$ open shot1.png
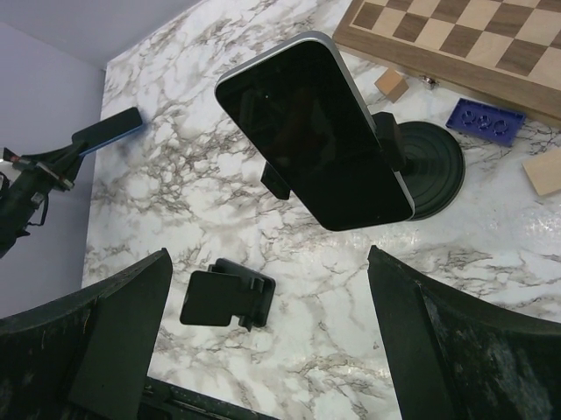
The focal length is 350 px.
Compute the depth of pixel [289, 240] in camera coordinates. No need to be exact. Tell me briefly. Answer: Pixel [289, 240] is at a depth of 0.47 m.
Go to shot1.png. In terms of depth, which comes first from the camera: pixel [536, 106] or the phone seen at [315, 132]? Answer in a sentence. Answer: Of pixel [536, 106] and the phone seen at [315, 132], the one in front from the camera's view is the phone seen at [315, 132].
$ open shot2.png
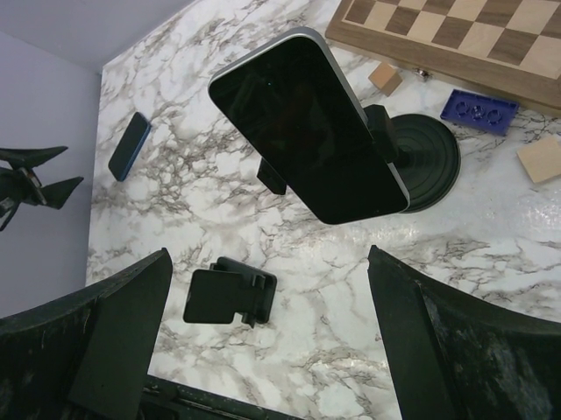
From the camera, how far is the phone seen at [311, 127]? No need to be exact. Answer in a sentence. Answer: From the viewpoint of this photo, the phone seen at [311, 127] is 0.19 m away.
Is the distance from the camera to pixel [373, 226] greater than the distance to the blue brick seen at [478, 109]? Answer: yes
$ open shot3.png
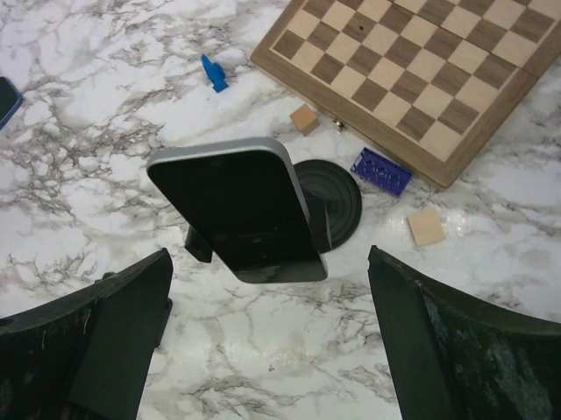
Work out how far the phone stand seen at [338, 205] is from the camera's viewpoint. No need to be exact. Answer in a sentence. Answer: Measured from the camera, the phone stand seen at [338, 205] is 0.39 m away.
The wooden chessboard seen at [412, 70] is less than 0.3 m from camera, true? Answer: no
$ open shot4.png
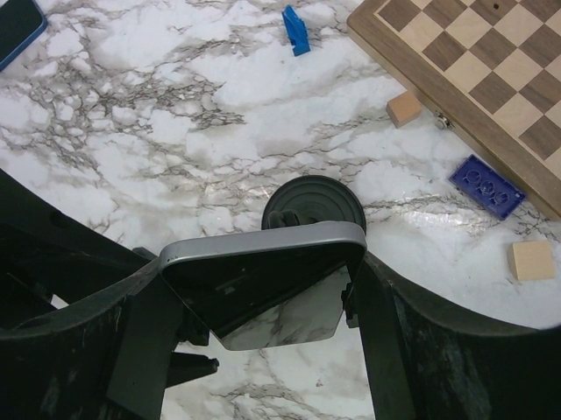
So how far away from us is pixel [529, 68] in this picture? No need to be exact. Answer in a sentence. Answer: Seen from the camera, pixel [529, 68] lies at a depth of 0.32 m.
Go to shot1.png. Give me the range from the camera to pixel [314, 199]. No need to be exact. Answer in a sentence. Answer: From where the picture was taken, pixel [314, 199] is about 0.24 m away.
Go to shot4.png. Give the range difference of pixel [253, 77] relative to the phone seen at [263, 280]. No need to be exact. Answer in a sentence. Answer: The offset in depth of pixel [253, 77] relative to the phone seen at [263, 280] is 0.28 m.
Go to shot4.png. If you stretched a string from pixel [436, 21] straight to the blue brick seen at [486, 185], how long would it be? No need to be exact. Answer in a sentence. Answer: Measured point to point, pixel [436, 21] and the blue brick seen at [486, 185] are 0.17 m apart.
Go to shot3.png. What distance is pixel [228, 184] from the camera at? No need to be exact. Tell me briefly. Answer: The camera depth at pixel [228, 184] is 0.17 m.
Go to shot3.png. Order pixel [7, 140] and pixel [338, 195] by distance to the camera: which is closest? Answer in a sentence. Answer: Pixel [7, 140] and pixel [338, 195] differ in depth, and the closer of them is pixel [338, 195].
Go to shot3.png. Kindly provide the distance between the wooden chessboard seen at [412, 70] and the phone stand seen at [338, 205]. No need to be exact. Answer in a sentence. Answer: A string stretched from the wooden chessboard seen at [412, 70] to the phone stand seen at [338, 205] would measure 0.17 m.
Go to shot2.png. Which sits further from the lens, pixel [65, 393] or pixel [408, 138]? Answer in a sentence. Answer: Comparing pixel [65, 393] and pixel [408, 138], the more distant object is pixel [408, 138].
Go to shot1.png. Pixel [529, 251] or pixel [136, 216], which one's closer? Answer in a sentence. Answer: Checking pixel [136, 216] against pixel [529, 251], the one with less depth is pixel [529, 251].
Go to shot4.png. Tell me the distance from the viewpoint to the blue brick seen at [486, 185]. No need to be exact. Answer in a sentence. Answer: The range from the camera to the blue brick seen at [486, 185] is 0.33 m.
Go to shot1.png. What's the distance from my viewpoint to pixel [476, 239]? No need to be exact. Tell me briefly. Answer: The depth of pixel [476, 239] is 0.34 m.
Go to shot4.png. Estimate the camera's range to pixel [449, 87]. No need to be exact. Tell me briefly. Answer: The camera sees pixel [449, 87] at a depth of 0.33 m.
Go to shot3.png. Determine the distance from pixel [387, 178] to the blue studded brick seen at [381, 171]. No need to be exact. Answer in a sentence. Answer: The distance separating pixel [387, 178] and the blue studded brick seen at [381, 171] is roughly 0.01 m.
